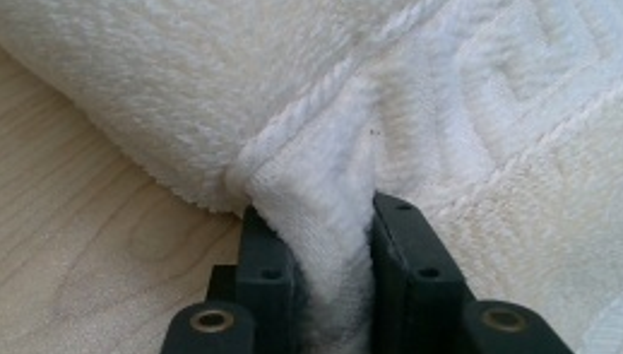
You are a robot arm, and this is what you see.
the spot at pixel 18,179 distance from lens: 0.111 meters
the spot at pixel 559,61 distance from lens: 0.129 meters
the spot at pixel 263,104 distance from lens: 0.089 meters
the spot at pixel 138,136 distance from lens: 0.090 meters
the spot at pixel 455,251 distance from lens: 0.100 meters
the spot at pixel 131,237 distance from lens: 0.113 meters
